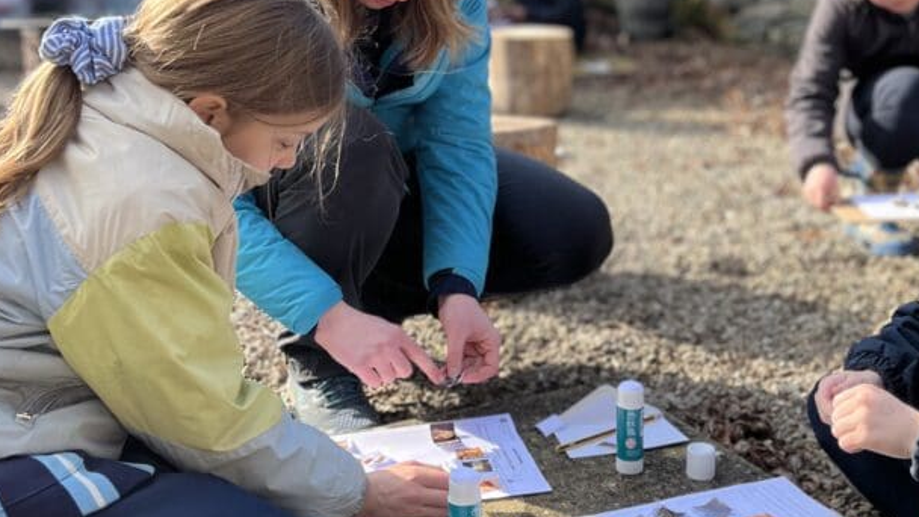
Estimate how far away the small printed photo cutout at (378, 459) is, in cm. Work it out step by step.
Endpoints: (357, 457), (398, 463)
Physical span ≈ 8.1 cm
Apparent span = √((398 - 357)² + (463 - 457)²) = 41 px
Focal length ≈ 1140 px
Depth = focal length · physical span / apparent span = 1140 · 8.1 / 41 = 225.2 cm
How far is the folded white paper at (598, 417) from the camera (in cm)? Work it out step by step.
Endpoints: (536, 427), (688, 440)
Physical span ≈ 32.6 cm
Apparent span = √((688 - 536)² + (440 - 427)²) = 153 px
Depth = focal length · physical span / apparent span = 1140 · 32.6 / 153 = 242.9 cm
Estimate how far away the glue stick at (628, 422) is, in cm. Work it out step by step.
Endpoints: (630, 379), (629, 476)
Physical span ≈ 18.9 cm
Apparent span = √((630 - 629)² + (476 - 379)²) = 97 px
Depth = focal length · physical span / apparent span = 1140 · 18.9 / 97 = 222.1 cm
